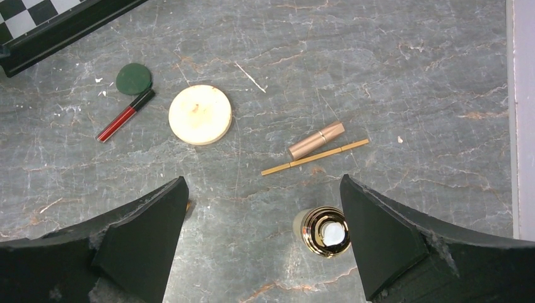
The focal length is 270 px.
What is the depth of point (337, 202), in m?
0.359
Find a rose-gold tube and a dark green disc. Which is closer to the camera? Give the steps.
Rose-gold tube: pixel (299, 149), depth ≈ 36.0 cm
Dark green disc: pixel (132, 81), depth ≈ 40.2 cm
Depths: 36.0 < 40.2
Answer: rose-gold tube
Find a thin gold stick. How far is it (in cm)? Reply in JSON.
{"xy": [359, 143], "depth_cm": 37.4}
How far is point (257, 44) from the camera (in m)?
0.417
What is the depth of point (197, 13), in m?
0.433
